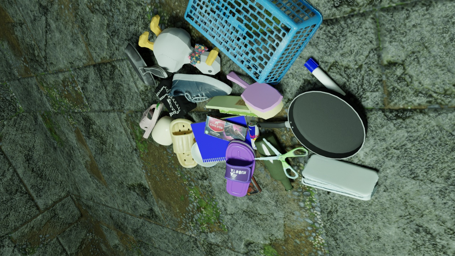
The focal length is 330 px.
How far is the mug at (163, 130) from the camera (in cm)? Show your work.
Edges: (164, 116), (164, 145)
Real size across the line of sight ≈ 12.2 cm
Size in the image = 145 − 116 = 29 px
Distance = focal length × real size / size in the image = 330 × 12.2 / 29 = 138.8 cm
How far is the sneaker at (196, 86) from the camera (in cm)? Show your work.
Edges: (172, 78), (231, 92)
Real size across the line of sight ≈ 20.4 cm
Size in the image = √((231 − 172)² + (92 − 78)²) = 61 px
Distance = focal length × real size / size in the image = 330 × 20.4 / 61 = 110.4 cm
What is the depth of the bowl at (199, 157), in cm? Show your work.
Edges: (192, 145), (214, 165)
Real size across the line of sight ≈ 11.7 cm
Size in the image = √((214 − 192)² + (165 − 145)²) = 30 px
Distance = focal length × real size / size in the image = 330 × 11.7 / 30 = 128.7 cm
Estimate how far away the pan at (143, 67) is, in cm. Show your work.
Edges: (125, 47), (166, 78)
Real size across the line of sight ≈ 18.4 cm
Size in the image = √((166 − 125)² + (78 − 47)²) = 51 px
Distance = focal length × real size / size in the image = 330 × 18.4 / 51 = 119.1 cm
